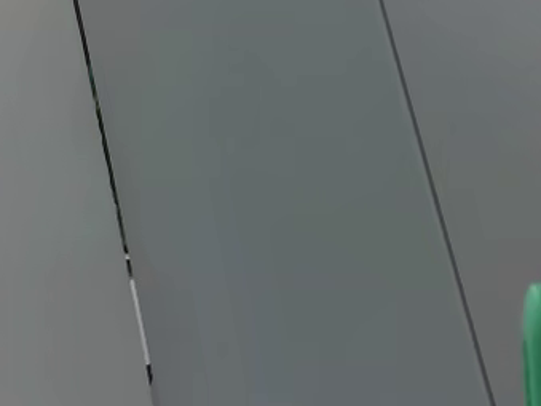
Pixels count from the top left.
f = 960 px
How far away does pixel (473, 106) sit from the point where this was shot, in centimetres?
58.0 cm

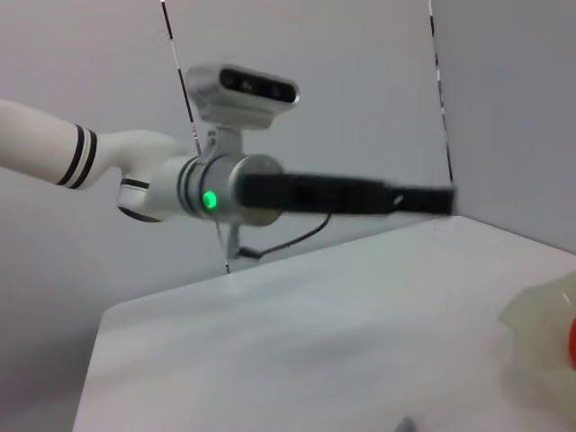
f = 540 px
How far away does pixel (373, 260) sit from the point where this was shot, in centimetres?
80.2 cm

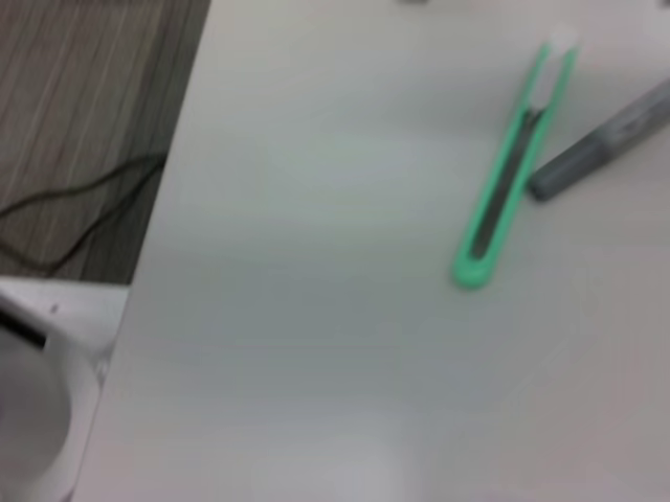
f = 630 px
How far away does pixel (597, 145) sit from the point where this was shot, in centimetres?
25.9 cm

